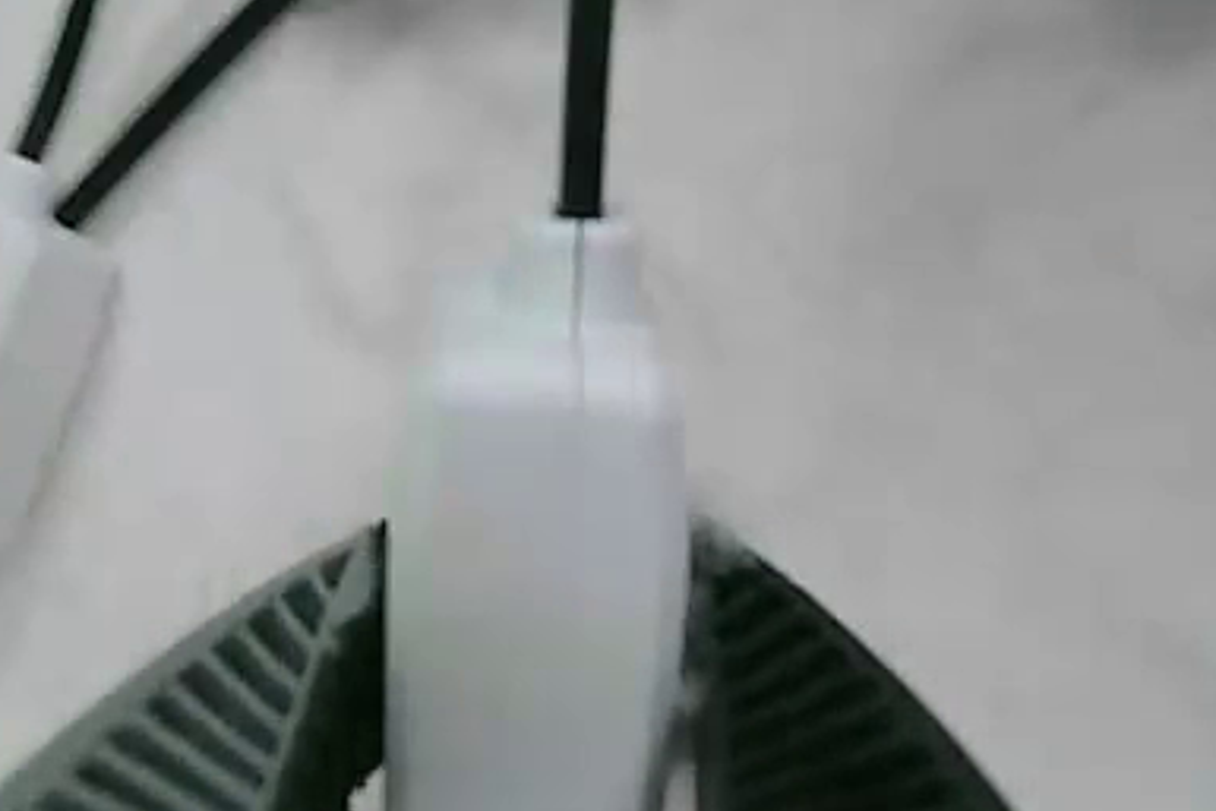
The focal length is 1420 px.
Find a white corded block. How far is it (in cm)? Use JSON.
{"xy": [535, 553], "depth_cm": 10.9}
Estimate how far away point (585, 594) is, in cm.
10.9
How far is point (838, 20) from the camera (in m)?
0.15
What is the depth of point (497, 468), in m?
0.11
